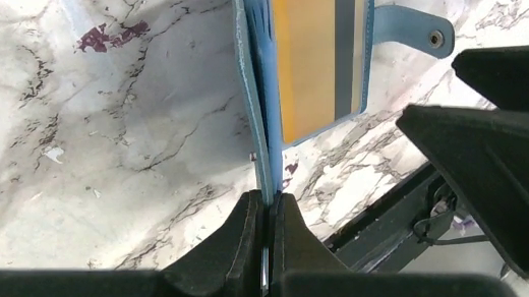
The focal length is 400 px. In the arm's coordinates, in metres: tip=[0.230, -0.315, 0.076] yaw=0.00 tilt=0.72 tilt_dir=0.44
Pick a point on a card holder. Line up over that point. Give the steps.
Card holder: at (308, 19)
Where the gripper would land: (193, 136)
Gap right in the picture ≈ 0.058 m
Gap up in the picture ≈ 0.047 m
Picture right, in the arm's axes = (cos(yaw), sin(yaw)) = (cos(0.00), sin(0.00)) = (1.000, 0.000)
Picture up, in the arm's axes = (-sin(yaw), cos(yaw)) = (0.000, 1.000)
Move = gap right * picture right + gap up * picture up = 0.058 * (1.000, 0.000) + 0.047 * (0.000, 1.000) = (0.058, 0.047) m
Target = tip + move = (0.230, -0.315) + (0.058, 0.047) = (0.288, -0.268) m
Distance to move = sqrt(0.058^2 + 0.047^2) = 0.075 m
Lined up already (within 0.02 m)? 0.075 >= 0.02, so no
